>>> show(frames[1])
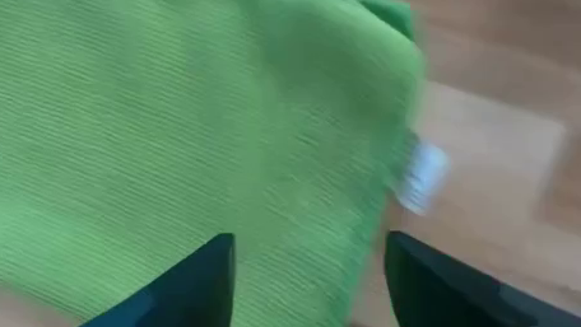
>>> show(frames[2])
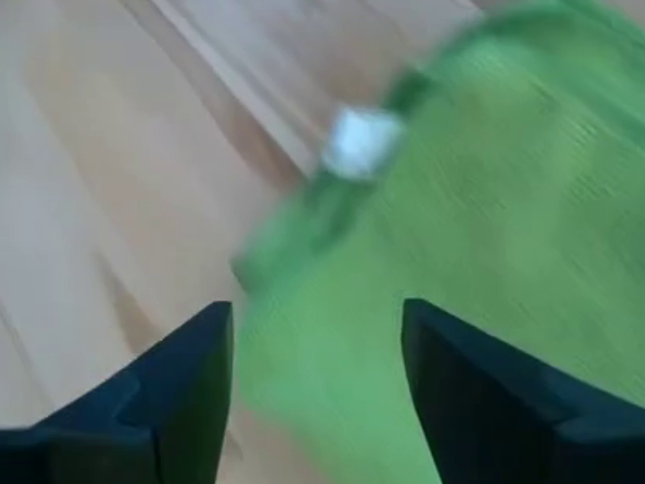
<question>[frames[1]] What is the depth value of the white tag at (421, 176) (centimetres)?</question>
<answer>roughly 14.3 centimetres</answer>
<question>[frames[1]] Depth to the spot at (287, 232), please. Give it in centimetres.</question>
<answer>roughly 15.2 centimetres</answer>
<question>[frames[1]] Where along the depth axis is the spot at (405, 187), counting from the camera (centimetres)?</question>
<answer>roughly 14.4 centimetres</answer>
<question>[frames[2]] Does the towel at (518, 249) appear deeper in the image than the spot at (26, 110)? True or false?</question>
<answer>false</answer>
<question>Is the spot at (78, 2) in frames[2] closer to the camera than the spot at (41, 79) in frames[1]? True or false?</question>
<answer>false</answer>
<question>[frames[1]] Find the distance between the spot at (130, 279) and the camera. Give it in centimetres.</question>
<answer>roughly 16.3 centimetres</answer>
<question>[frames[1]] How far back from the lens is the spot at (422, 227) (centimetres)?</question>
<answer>roughly 14.4 centimetres</answer>
